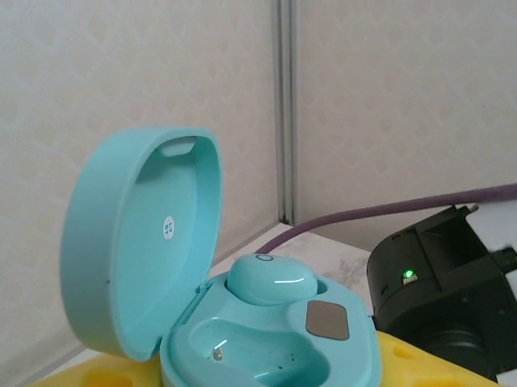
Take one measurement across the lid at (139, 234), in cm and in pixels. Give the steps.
Physical size: about 3.6 cm
Edges: (120, 354), (157, 128)
Size in the image = sqrt((157 - 120)^2 + (354 - 128)^2) = 229 px
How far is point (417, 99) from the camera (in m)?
0.65
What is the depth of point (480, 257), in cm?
17.8
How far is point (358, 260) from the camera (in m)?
0.73
